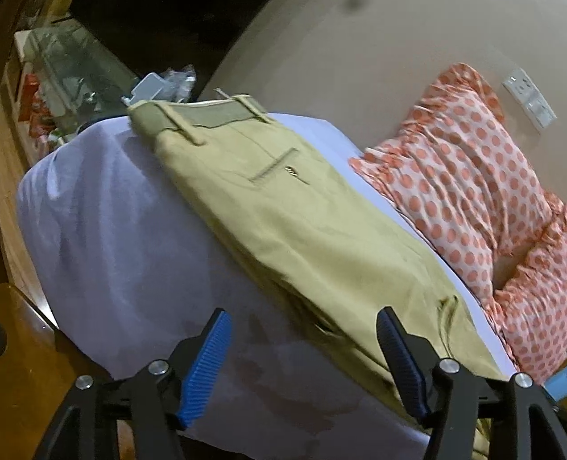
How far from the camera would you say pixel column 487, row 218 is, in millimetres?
Approx. 489 millimetres
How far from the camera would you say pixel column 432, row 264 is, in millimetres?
Approx. 305 millimetres
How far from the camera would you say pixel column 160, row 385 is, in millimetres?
Approx. 64 millimetres
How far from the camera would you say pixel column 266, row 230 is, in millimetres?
Approx. 140 millimetres
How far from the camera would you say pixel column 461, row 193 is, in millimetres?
Approx. 471 millimetres
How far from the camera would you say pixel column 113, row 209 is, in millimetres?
Approx. 153 millimetres
